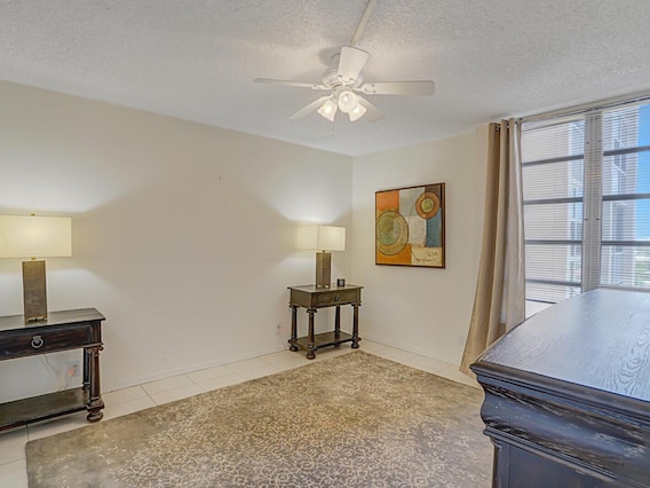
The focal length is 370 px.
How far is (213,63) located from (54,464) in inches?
102

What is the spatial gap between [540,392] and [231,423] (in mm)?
2454

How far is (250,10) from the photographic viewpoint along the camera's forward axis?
5.97 feet

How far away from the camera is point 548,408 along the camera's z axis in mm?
623

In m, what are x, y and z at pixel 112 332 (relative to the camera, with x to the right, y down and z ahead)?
(-1.80, 0.75, 3.09)

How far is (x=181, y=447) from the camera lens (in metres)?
2.31

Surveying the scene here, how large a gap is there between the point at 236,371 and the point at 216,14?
298 cm

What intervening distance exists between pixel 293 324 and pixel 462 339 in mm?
1814

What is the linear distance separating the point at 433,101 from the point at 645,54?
4.16ft

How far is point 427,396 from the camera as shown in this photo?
123 inches

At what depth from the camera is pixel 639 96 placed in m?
2.83

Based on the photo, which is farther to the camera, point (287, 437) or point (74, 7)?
point (287, 437)

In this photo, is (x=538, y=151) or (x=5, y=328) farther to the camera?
(x=538, y=151)

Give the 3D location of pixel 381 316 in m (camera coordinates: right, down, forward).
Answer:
(0.70, 0.91, 4.69)

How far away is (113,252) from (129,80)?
54.7 inches

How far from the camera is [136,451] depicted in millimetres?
2245

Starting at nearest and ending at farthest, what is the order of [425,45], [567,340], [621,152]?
[567,340] → [425,45] → [621,152]

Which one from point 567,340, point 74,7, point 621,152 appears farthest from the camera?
point 621,152

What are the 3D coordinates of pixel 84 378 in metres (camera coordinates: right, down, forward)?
(-1.88, 1.05, 2.84)

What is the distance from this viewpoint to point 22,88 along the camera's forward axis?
105 inches

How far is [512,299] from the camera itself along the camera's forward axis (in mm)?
3290

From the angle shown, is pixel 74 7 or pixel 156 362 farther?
pixel 156 362

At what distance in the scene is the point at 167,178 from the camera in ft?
11.1
